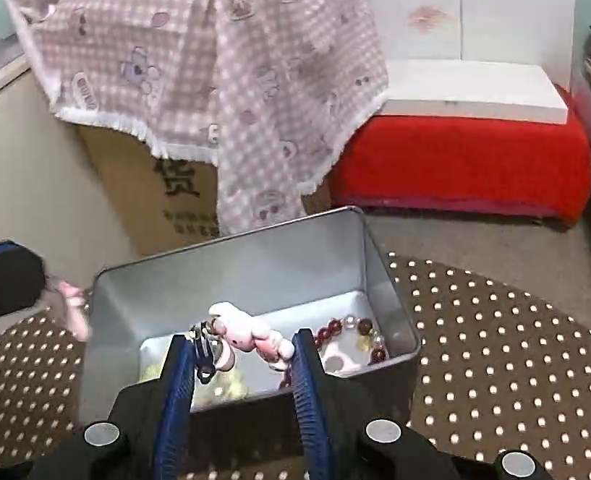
[request] I need to know which is nearer the camera, point (338, 170) or point (526, 335).
[reply] point (526, 335)
[request] What's the distance to point (383, 103) from the camera position, in centimeters?
[reply] approx. 113.3 cm
[request] Point (3, 16) — depth, in centimeters?
[reply] approx. 73.6 cm
[request] depth of point (393, 94)
[centimeters]
[reply] approx. 114.0 cm
